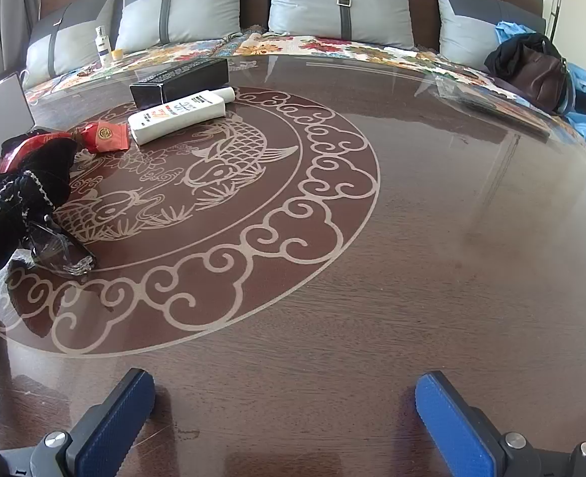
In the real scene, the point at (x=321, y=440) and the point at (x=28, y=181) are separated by 20.2 cm, point to point.
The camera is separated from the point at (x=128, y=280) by 13.9 cm.
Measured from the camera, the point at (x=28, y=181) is 13.1 cm away.
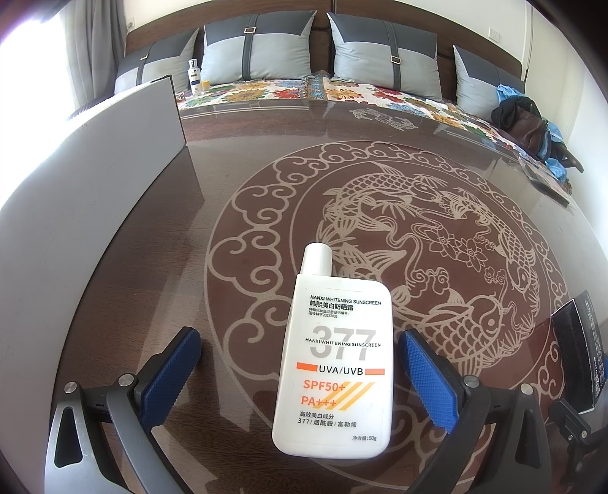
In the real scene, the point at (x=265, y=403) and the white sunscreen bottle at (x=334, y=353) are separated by 4.3 cm, point to point.
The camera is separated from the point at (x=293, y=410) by 7.4 cm.
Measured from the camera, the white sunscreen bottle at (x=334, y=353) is 8.7 cm away.
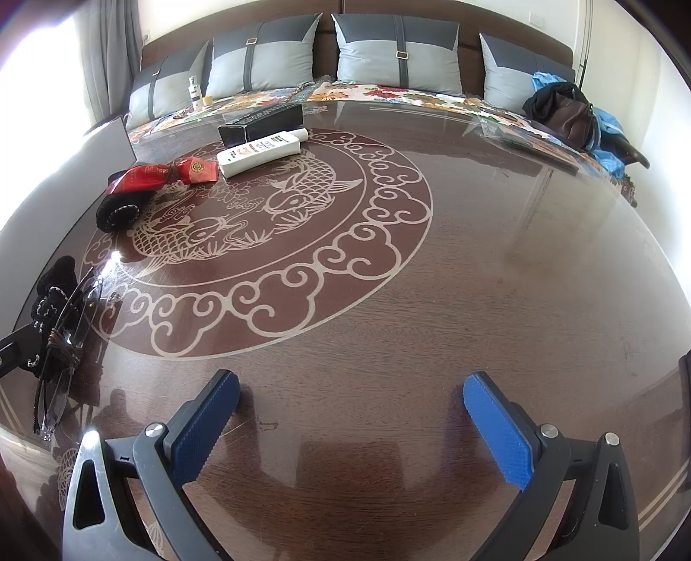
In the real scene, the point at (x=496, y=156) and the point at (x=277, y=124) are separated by 28.3 cm, point to point.
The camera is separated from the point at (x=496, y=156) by 27.3 cm.
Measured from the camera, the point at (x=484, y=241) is 17.1 cm away.
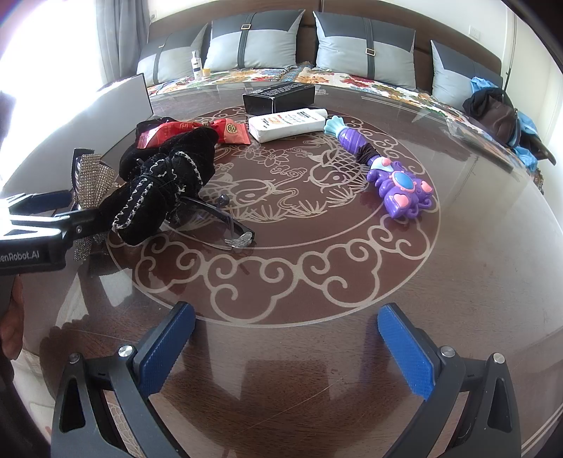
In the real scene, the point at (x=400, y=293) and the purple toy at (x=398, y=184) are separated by 8.5 cm, point to point.
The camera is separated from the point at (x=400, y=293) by 11.9 cm.
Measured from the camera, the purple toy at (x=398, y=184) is 15.0 cm away.
